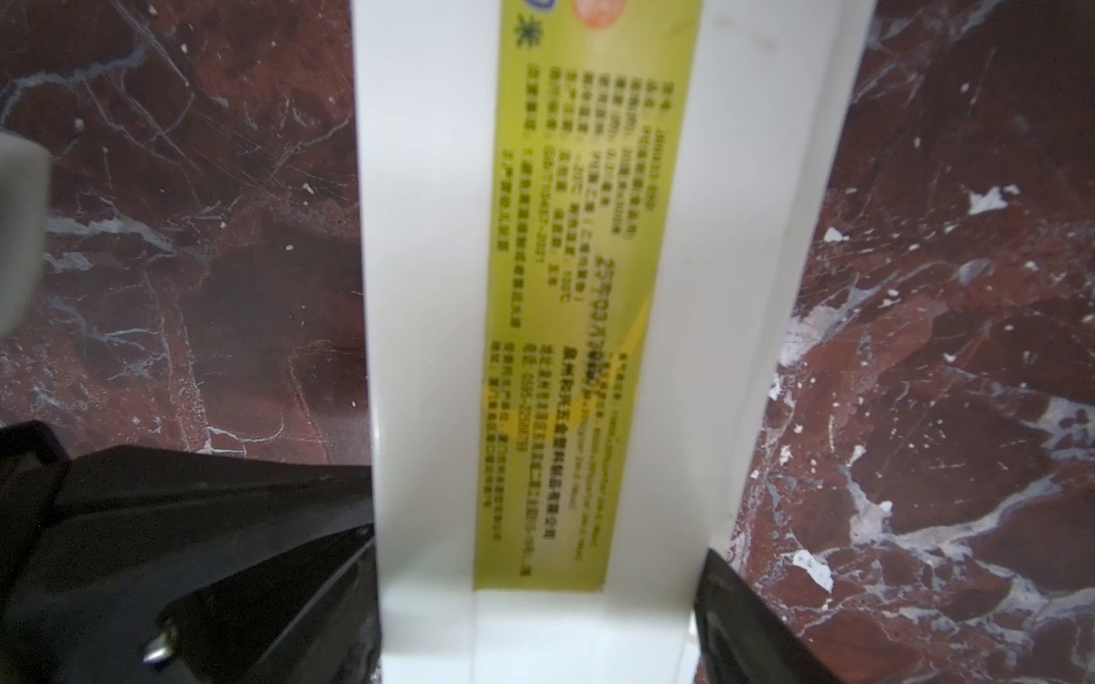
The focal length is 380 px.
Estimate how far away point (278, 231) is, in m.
0.170
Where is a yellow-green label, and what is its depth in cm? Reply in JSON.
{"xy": [595, 58], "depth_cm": 6.2}
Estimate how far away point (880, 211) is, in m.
0.141
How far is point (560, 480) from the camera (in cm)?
8.3
